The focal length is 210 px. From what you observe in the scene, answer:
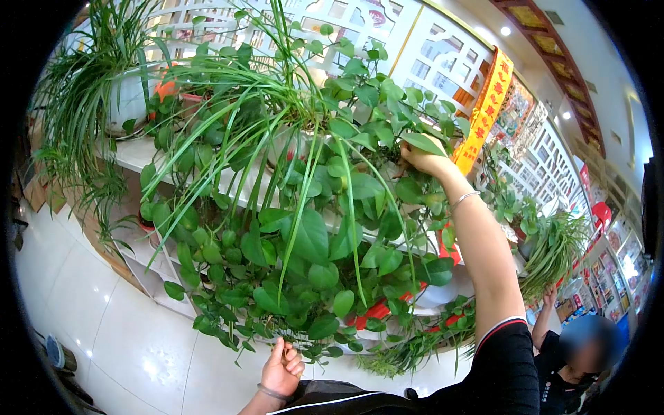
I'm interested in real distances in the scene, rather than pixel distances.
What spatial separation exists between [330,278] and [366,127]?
31.9cm

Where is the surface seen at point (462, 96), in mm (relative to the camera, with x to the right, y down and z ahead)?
(447, -395, 562)

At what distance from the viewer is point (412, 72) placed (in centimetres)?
50.3

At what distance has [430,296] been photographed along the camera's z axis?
0.726 meters

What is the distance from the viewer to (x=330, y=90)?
522mm

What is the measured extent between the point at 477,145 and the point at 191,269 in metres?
0.893

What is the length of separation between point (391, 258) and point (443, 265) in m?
0.122

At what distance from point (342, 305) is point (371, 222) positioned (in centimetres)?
18.8

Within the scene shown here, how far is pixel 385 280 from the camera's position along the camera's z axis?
44.9 centimetres

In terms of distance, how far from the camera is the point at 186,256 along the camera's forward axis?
37.6 centimetres

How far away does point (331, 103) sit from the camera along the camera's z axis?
490 millimetres

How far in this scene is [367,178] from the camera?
39.4 centimetres

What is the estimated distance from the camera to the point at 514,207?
1.847 ft

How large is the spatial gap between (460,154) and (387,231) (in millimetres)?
435

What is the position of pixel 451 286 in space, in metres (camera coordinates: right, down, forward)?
(0.455, 0.299, 0.695)

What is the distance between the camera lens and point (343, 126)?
443mm

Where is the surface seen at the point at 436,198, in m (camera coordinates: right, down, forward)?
(0.196, -0.022, 0.375)
